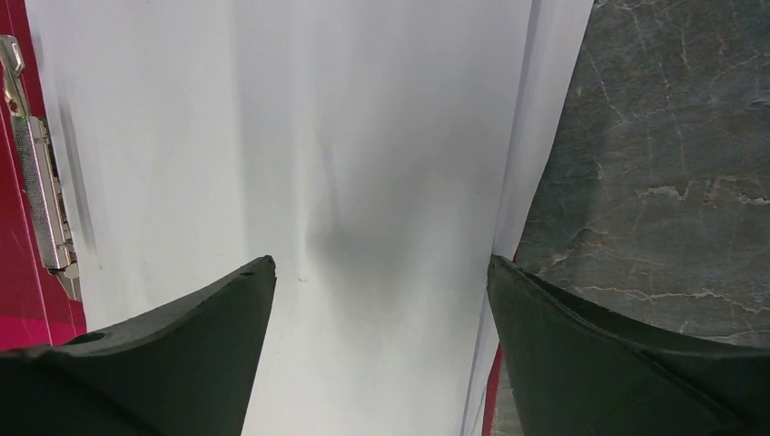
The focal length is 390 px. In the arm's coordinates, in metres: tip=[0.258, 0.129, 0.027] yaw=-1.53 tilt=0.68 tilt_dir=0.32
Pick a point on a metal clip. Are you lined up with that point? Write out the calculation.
Metal clip: pixel (30, 127)
Going straight down, the gripper lands at: (389, 250)
Error right in the picture ≈ -0.158 m
Error up in the picture ≈ 0.051 m
Picture right, in the arm's axes = (cos(yaw), sin(yaw)) = (cos(-1.53), sin(-1.53)) = (0.041, -0.999)
Picture up, in the arm's axes = (-sin(yaw), cos(yaw)) = (0.999, 0.041)
Move = error right × picture right + error up × picture up = -0.158 × (0.041, -0.999) + 0.051 × (0.999, 0.041) = (0.044, 0.160) m
New position = tip + move = (0.258, 0.129) + (0.044, 0.160) = (0.302, 0.289) m
Length of the move = √(0.044² + 0.160²) = 0.166 m
Lined up (within 0.02 m)? 0.166 ≥ 0.02, so no
